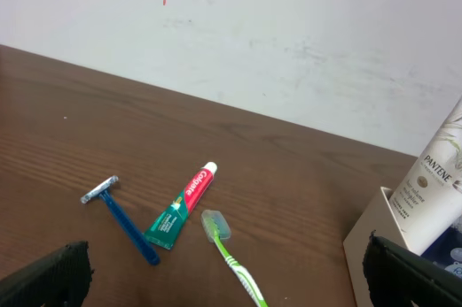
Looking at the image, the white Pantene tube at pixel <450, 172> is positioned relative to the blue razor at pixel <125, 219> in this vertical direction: up.
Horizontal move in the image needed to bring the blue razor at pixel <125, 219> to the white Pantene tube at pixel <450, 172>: right.
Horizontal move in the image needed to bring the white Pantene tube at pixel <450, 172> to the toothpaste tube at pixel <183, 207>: left.
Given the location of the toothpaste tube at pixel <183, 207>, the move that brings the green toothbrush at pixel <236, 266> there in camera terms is 6 centimetres left, 5 centimetres up and 4 centimetres forward.
